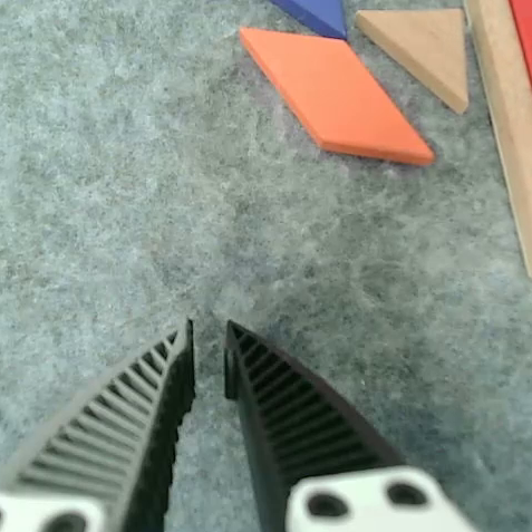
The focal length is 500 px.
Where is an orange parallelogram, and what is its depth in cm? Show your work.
Location: (338, 94)
Edge pixels: (301, 122), (367, 70)
Span in the image = sqrt((367 - 301)**2 + (122 - 70)**2) = 84 px
Actual span ~ 2.6 cm
Depth = focal length * actual span / span in the image = 500 * 2.6 / 84 = 15.5 cm
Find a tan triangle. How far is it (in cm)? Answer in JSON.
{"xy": [427, 50], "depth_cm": 15.9}
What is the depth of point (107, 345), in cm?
14.7
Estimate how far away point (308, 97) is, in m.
0.155
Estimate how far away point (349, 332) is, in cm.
14.4
